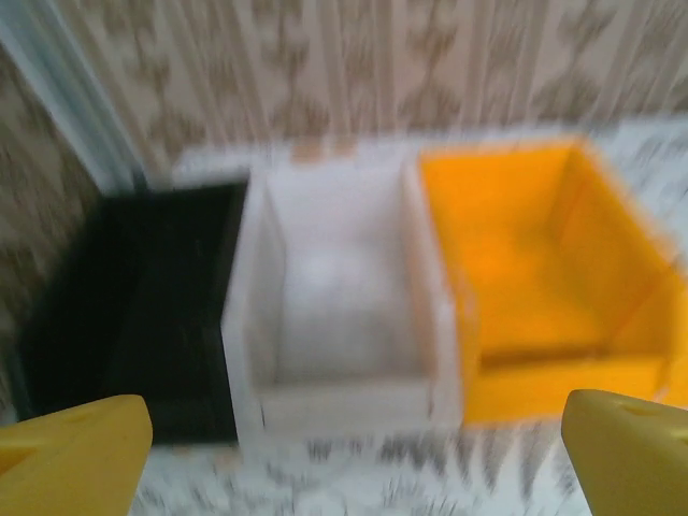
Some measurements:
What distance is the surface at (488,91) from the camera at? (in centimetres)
43.4 centimetres

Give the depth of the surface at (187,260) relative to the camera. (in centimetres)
36.4 centimetres

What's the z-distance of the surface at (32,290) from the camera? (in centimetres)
37.6 centimetres

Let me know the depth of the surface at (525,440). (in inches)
9.4 inches

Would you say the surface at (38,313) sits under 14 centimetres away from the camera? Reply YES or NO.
NO

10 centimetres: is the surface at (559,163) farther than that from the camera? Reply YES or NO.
YES

